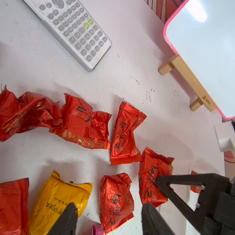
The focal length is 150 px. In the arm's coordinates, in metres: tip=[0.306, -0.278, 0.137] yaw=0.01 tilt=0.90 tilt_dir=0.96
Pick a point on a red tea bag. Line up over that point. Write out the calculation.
Red tea bag: at (116, 201)
Going straight down, the gripper lands at: (61, 191)
Offset right in the picture ~ 0.075 m
Offset up in the picture ~ -0.018 m
Picture right, in the arm's axes = (cos(yaw), sin(yaw)) = (cos(0.01), sin(0.01)) = (1.000, 0.010)
Picture up, in the arm's axes = (-sin(yaw), cos(yaw)) = (-0.010, 1.000)
Move = offset right * picture right + offset up * picture up = 0.075 * (1.000, 0.010) + (-0.018) * (-0.010, 1.000) = (0.075, -0.017) m
Goal = tip + move = (0.306, -0.278) + (0.075, -0.017) = (0.381, -0.295) m
Length of the move = sqrt(0.075**2 + (-0.017)**2) = 0.077 m
Lined up before moving (within 0.02 m)? 0.077 >= 0.02, so no
